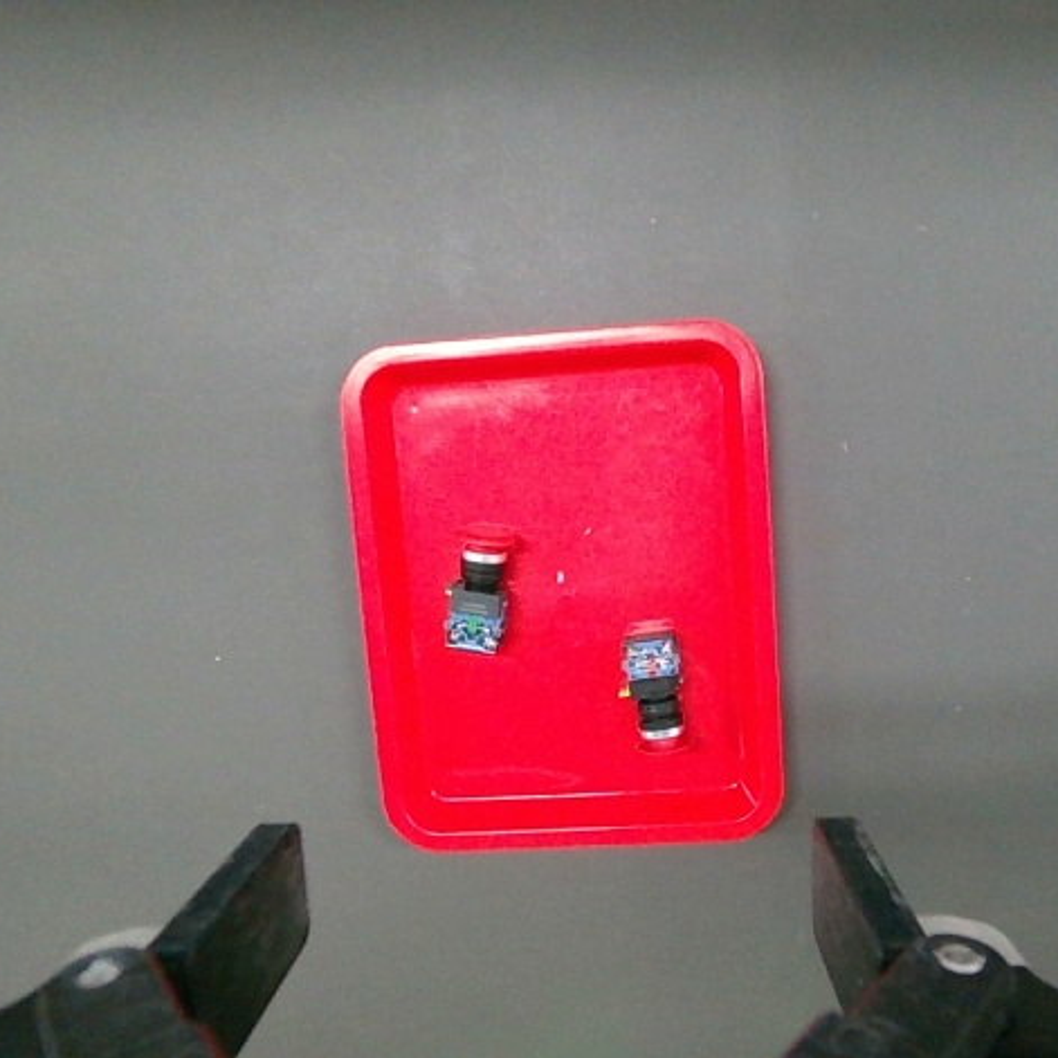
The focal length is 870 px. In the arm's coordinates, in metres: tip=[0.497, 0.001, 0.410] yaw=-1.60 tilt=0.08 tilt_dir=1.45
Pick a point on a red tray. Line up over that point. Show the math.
Red tray: at (603, 443)
Where the gripper would land: (652, 591)
Gap right in the image: about -0.031 m
Gap up in the image: about 0.098 m
Image right, in the arm's axes = (cos(yaw), sin(yaw)) = (cos(-1.60), sin(-1.60)) = (-0.029, -1.000)
Image up, in the arm's axes = (-sin(yaw), cos(yaw)) = (1.000, -0.029)
Move = gap right * image right + gap up * image up = -0.031 * (-0.029, -1.000) + 0.098 * (1.000, -0.029) = (0.099, 0.028) m
Goal = tip + move = (0.497, 0.001) + (0.099, 0.028) = (0.596, 0.029) m
Length of the move = sqrt(0.099^2 + 0.028^2) = 0.103 m
Already lined up (within 0.02 m)? 0.103 >= 0.02, so no
